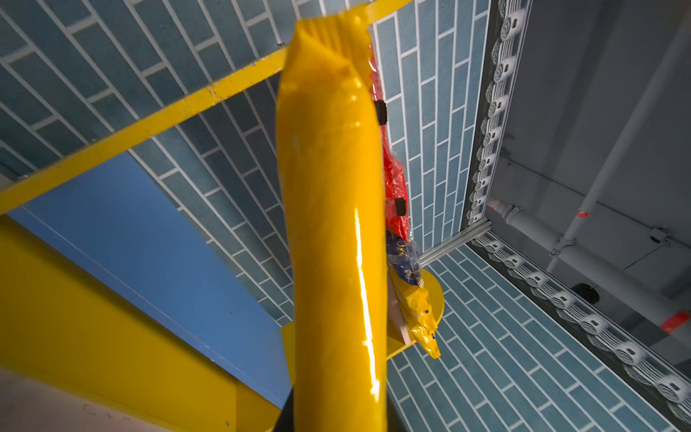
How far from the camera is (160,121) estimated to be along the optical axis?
0.626ft

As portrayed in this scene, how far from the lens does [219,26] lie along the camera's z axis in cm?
34.5

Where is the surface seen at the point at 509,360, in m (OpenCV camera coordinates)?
(0.477, 0.319, 0.665)

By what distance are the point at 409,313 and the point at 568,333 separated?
618mm

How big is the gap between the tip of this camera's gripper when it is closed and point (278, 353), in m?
0.515

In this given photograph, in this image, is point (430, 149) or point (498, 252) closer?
point (430, 149)

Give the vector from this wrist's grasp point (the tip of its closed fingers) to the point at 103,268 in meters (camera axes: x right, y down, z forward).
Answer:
(-0.220, -0.023, 0.136)

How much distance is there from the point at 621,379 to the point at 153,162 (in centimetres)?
110.1

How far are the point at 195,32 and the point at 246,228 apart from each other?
0.335 metres

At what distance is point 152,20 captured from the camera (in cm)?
31.9

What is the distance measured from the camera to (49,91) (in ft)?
1.057

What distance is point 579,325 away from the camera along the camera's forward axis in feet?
2.184

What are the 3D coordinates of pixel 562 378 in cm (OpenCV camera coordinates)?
(57.3, 33.3, 61.1)

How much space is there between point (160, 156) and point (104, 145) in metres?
0.267

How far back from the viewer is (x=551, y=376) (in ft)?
2.032

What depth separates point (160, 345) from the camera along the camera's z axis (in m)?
0.423

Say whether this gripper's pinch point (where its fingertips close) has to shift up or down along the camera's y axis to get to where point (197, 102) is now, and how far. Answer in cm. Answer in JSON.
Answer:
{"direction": "up", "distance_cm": 15.0}

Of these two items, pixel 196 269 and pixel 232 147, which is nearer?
pixel 196 269

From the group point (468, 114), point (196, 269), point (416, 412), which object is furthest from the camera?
point (416, 412)

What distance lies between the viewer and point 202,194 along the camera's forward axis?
47.8 centimetres

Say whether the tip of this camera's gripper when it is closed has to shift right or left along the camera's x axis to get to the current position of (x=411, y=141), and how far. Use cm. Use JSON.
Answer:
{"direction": "right", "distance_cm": 18.3}

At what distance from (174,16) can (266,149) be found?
205 millimetres

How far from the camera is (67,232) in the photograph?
212 mm

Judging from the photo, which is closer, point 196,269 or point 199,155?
point 196,269

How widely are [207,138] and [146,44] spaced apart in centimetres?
13.0

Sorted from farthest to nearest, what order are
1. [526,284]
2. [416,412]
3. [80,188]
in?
[526,284] → [416,412] → [80,188]

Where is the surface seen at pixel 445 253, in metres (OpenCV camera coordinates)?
(0.416, 0.062, 0.924)
